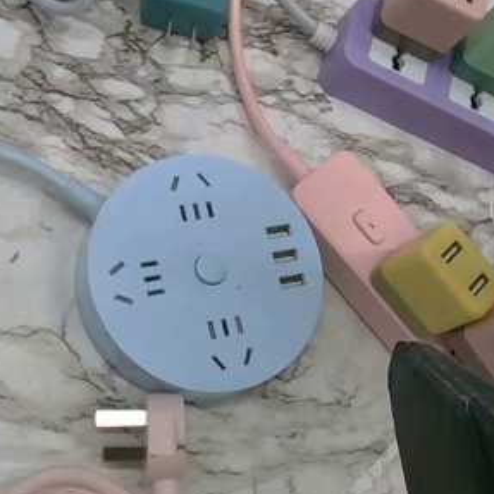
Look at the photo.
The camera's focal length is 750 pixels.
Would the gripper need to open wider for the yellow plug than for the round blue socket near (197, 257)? no
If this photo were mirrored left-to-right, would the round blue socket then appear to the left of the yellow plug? no
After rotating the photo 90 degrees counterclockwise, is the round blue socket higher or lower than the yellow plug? lower
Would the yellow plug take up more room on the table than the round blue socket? no
